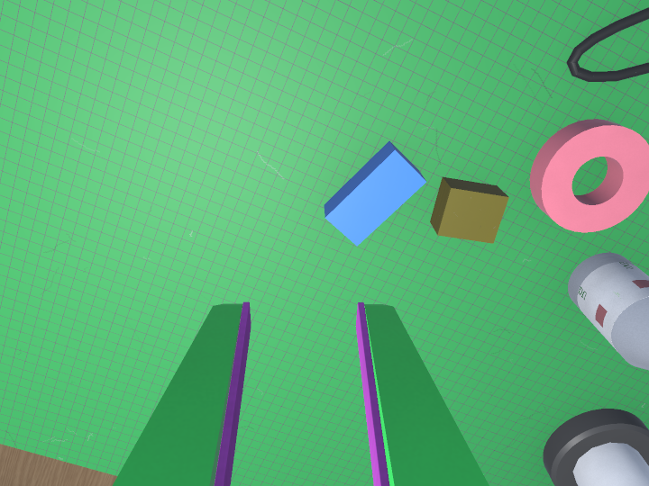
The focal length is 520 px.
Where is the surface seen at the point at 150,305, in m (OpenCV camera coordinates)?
(-0.126, 0.045, 0.376)

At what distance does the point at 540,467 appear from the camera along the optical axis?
17.95 inches

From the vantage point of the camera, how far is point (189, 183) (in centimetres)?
33.9

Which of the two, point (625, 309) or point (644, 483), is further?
point (644, 483)

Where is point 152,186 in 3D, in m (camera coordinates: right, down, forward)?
(-0.112, -0.037, 0.339)

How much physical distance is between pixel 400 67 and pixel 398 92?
0.56 inches

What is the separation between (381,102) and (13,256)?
26.8cm

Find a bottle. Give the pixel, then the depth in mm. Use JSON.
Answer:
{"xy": [615, 303], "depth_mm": 327}

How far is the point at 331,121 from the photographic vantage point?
325 mm

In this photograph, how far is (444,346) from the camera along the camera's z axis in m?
0.399

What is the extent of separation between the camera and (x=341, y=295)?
0.377 metres

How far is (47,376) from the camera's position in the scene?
40.0 cm

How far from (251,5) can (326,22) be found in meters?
0.044

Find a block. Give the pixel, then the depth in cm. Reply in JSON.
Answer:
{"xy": [373, 193], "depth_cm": 32.1}

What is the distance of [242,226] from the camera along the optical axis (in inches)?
13.87

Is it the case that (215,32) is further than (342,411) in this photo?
No

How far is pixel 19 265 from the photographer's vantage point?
0.360 metres

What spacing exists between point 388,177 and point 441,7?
10.1 centimetres

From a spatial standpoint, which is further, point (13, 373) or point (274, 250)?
point (13, 373)
